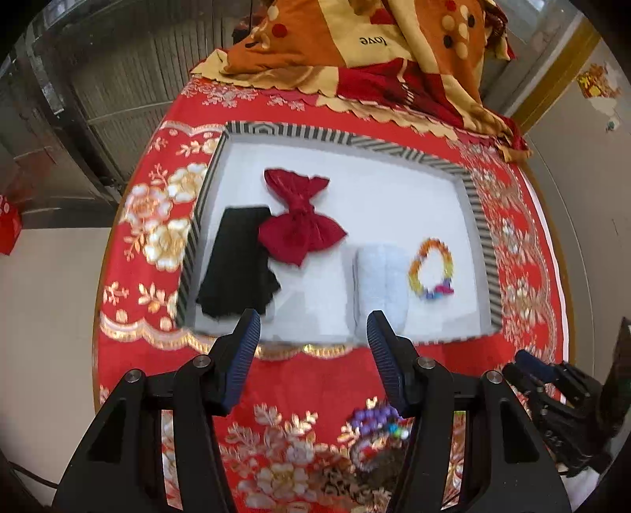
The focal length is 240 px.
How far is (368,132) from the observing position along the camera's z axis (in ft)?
1.04

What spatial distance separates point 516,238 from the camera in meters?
0.31

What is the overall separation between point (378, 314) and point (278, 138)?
24.0 centimetres

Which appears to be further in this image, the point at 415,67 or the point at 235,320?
the point at 415,67

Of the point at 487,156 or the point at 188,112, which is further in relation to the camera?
the point at 487,156

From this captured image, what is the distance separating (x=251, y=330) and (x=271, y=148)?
0.778 feet

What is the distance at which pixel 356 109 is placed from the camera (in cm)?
33.0

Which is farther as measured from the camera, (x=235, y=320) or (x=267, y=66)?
(x=267, y=66)

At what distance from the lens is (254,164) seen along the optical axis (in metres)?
0.26

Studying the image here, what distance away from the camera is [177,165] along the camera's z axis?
0.25 m

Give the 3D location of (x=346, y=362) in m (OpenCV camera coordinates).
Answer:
(0.032, 0.096, 0.208)

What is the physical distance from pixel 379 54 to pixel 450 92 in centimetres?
16.2

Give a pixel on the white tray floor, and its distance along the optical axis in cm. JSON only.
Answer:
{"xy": [379, 197], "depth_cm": 27.3}

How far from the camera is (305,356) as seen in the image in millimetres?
205

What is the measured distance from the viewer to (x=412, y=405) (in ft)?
0.21

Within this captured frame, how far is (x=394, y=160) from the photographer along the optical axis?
0.943 ft

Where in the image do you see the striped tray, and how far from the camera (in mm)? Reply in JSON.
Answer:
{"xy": [479, 221], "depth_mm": 263}

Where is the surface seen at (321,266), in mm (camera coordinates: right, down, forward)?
(9, 7, 233)

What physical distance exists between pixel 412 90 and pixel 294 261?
1.370 feet
